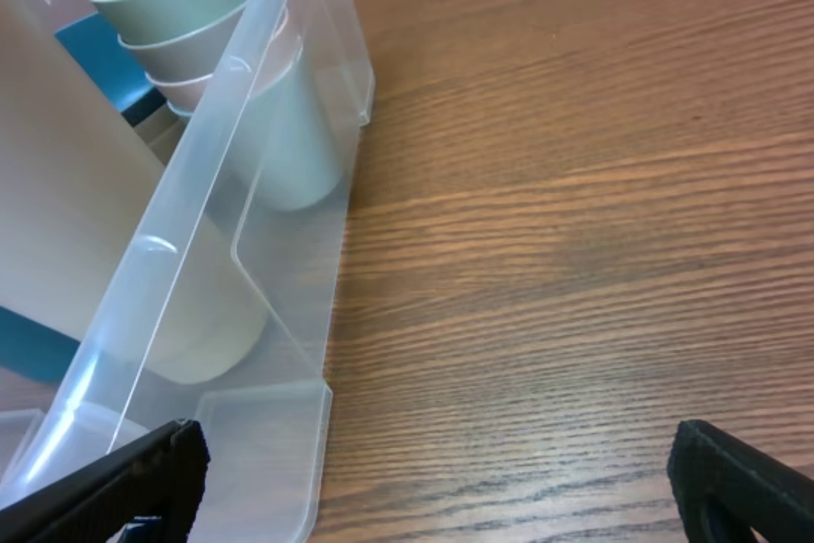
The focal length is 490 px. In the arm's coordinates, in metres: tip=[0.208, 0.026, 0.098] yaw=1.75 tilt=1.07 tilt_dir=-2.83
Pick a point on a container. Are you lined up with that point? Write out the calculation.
Container: at (279, 445)
Where the gripper would land if it went straight down: (503, 533)
Error right in the image ≈ -0.089 m
Error up in the image ≈ 0.032 m
Image right, in the arm's axes = (cos(yaw), sin(yaw)) = (cos(1.75), sin(1.75)) = (-0.178, 0.984)
Image up, in the arm's axes = (-sin(yaw), cos(yaw)) = (-0.984, -0.178)
Move = error right × image right + error up × image up = -0.089 × (-0.178, 0.984) + 0.032 × (-0.984, -0.178) = (-0.016, -0.093) m
Target = tip + move = (0.208, 0.026) + (-0.016, -0.093) = (0.192, -0.067) m
Length of the move = √((-0.016)² + (-0.093)²) = 0.094 m
Lined up (within 0.02 m)? 0.094 ≥ 0.02, so no
